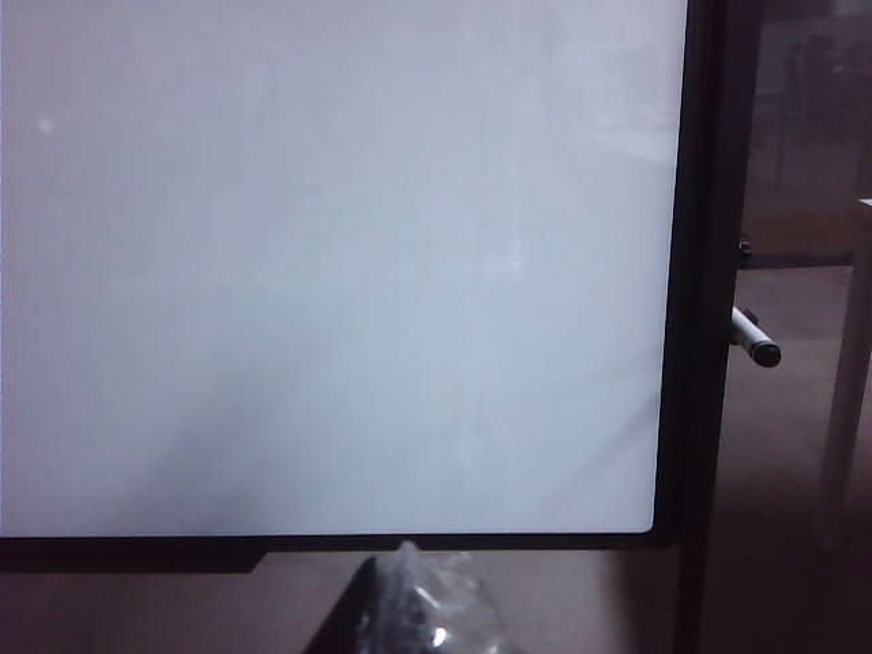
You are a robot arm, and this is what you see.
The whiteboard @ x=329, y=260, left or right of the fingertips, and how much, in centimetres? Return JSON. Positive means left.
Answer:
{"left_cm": 7.5}
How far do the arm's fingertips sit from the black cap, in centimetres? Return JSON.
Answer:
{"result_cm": 34.6}
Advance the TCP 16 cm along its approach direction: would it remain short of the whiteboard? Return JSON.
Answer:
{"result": true}
